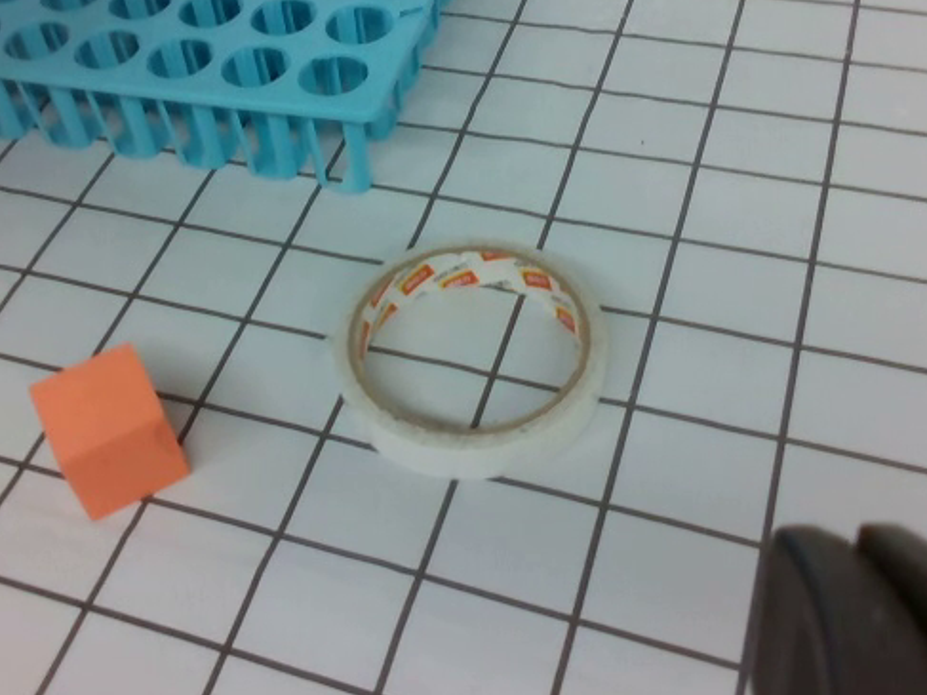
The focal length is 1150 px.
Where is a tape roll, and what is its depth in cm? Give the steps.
Pixel: (429, 446)
Opposite edges: (335, 360), (606, 360)
Apparent size = 606 - 335 = 271 px
Actual size: about 9.2 cm
Depth = focal length * actual size / apparent size = 1150 * 9.2 / 271 = 39.0 cm
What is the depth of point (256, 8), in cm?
48.2
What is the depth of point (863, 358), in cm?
39.9
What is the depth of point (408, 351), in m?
0.418
